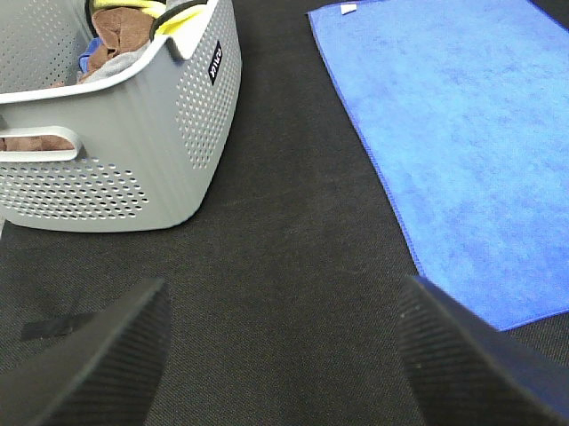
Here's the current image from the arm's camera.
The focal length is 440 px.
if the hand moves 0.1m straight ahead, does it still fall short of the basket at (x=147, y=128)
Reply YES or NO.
YES.
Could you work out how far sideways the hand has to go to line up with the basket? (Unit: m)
0.11m left.
